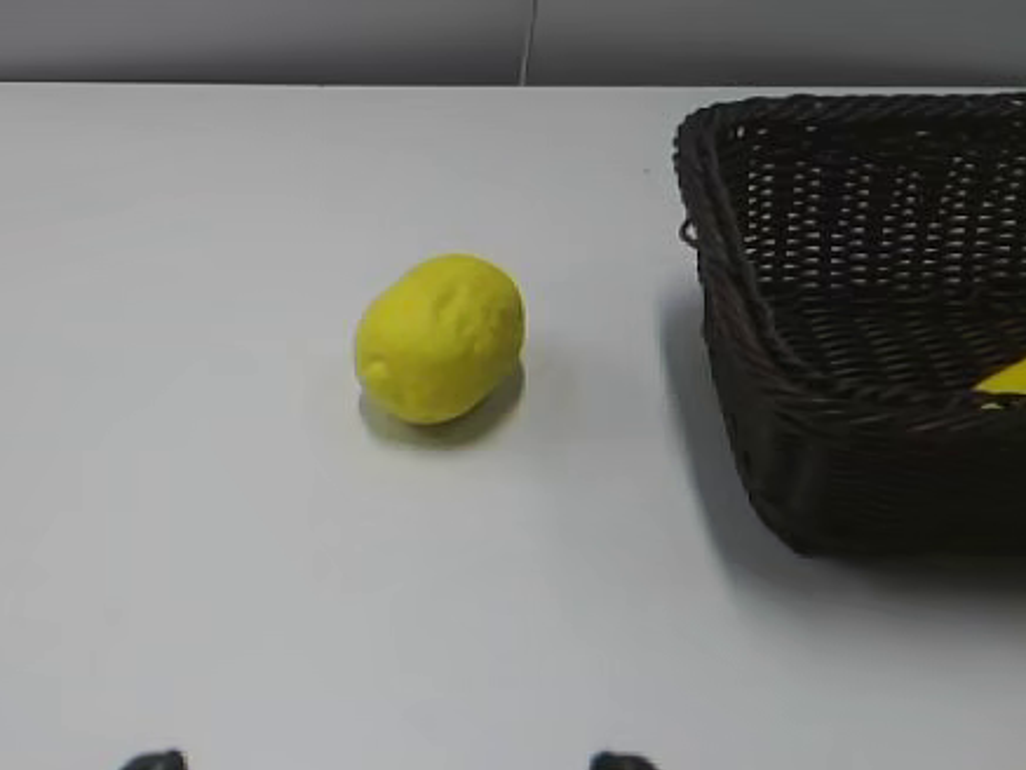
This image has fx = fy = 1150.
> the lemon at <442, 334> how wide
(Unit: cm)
7 cm.
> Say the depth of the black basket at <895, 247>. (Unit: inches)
20 in.
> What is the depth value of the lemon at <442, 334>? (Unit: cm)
44 cm.
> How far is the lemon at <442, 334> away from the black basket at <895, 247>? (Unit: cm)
22 cm.
